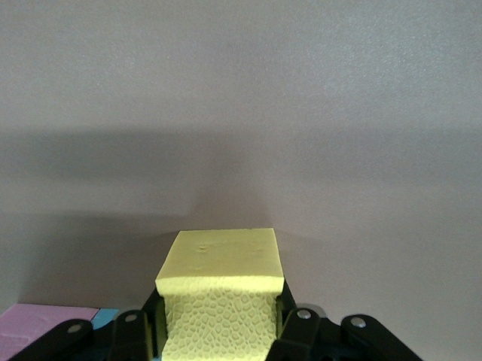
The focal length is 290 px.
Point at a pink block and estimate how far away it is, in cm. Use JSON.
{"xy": [24, 323], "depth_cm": 19.3}
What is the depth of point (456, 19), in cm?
15.1
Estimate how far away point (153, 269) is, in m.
0.194
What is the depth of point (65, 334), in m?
0.102
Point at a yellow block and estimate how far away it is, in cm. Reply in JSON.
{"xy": [220, 280], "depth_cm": 12.6}
